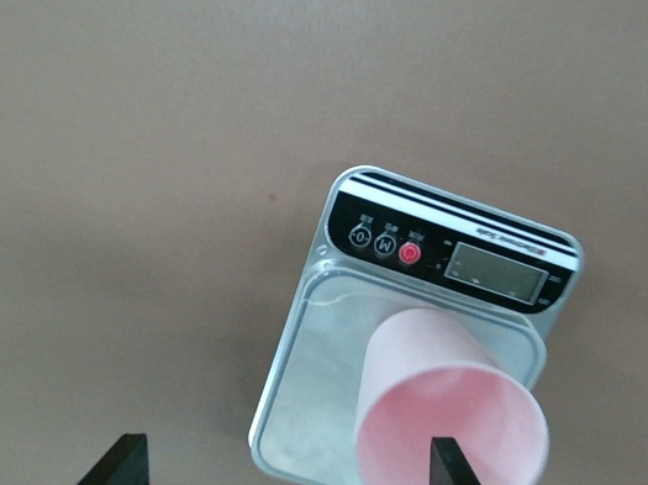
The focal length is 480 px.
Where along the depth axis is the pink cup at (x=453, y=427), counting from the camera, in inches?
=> 9.6 in
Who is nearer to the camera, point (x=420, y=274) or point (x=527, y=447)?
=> point (x=527, y=447)
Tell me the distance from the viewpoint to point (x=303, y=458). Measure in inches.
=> 11.5 in
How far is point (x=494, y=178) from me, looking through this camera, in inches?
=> 10.8 in
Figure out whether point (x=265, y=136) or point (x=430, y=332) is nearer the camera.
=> point (x=430, y=332)
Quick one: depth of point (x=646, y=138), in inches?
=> 10.4 in
